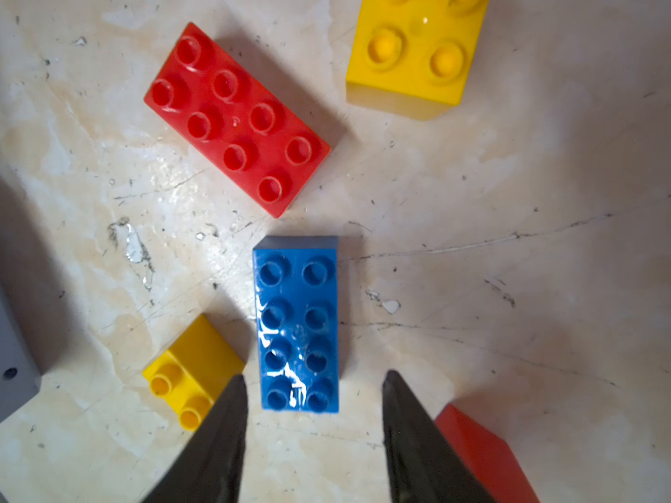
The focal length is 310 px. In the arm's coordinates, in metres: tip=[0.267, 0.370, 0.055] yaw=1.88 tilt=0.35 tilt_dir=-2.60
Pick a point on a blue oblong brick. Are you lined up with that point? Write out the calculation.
Blue oblong brick: at (297, 327)
Spot straight below the gripper: (315, 354)
Gap right in the image ~ -0.007 m
Gap up in the image ~ 0.008 m
Image right, in the arm's axes = (cos(yaw), sin(yaw)) = (cos(1.88), sin(1.88)) = (-0.304, 0.953)
Image up, in the arm's axes = (-sin(yaw), cos(yaw)) = (-0.953, -0.304)
Move = gap right * image right + gap up * image up = -0.007 * (-0.304, 0.953) + 0.008 * (-0.953, -0.304) = (-0.005, -0.009) m
Goal = tip + move = (0.267, 0.370) + (-0.005, -0.009) = (0.262, 0.361) m
Length of the move = sqrt((-0.005)**2 + (-0.009)**2) = 0.010 m
Lined up (within 0.02 m)? 0.010 < 0.02, so yes
